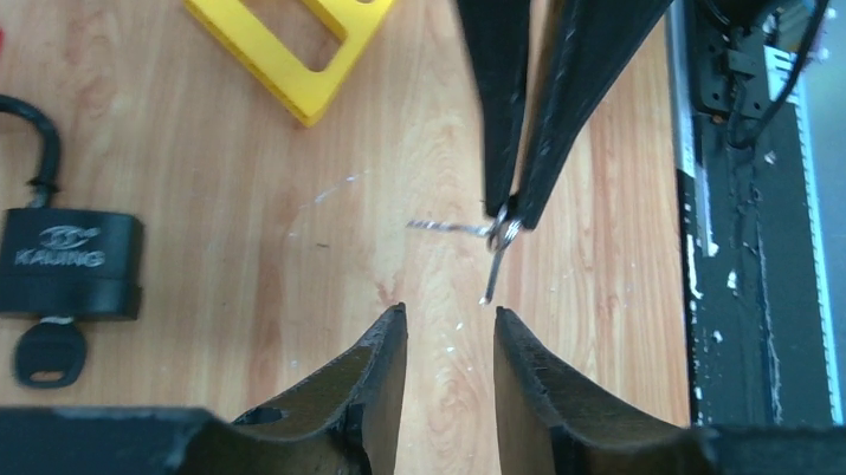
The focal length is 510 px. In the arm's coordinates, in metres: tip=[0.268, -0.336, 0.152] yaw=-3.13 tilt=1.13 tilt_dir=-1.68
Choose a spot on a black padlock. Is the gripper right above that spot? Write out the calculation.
Black padlock: pixel (64, 279)
Going straight down, the gripper lands at: (386, 342)
Offset right in the image ≈ -0.145 m
Offset up in the image ≈ 0.021 m
Image right, in the arm's axes = (cos(yaw), sin(yaw)) = (cos(-3.13), sin(-3.13)) = (-1.000, -0.012)
Image up, in the arm's axes = (-sin(yaw), cos(yaw)) = (0.012, -1.000)
Move = offset right × image right + offset up × image up = -0.145 × (-1.000, -0.012) + 0.021 × (0.012, -1.000) = (0.145, -0.019) m
Target = tip + move = (0.268, -0.336) + (0.145, -0.019) = (0.413, -0.355) m
Length of the move = √(0.145² + (-0.019)²) = 0.146 m
Lined up (within 0.02 m)? 0.146 ≥ 0.02, so no
